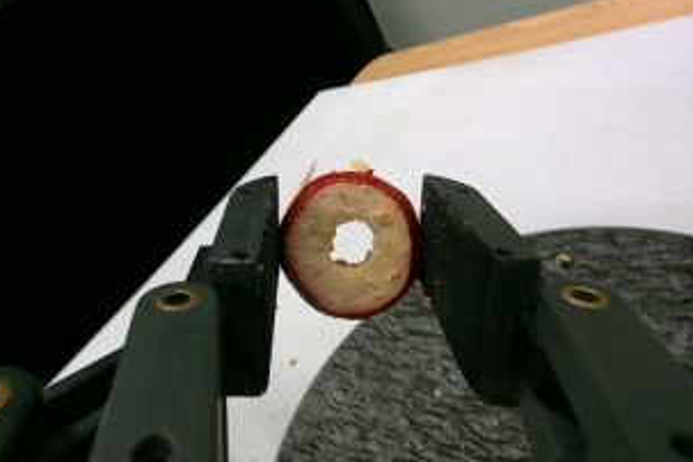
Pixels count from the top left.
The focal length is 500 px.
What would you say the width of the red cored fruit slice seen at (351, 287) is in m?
0.026
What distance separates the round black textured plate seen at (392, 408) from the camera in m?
0.208
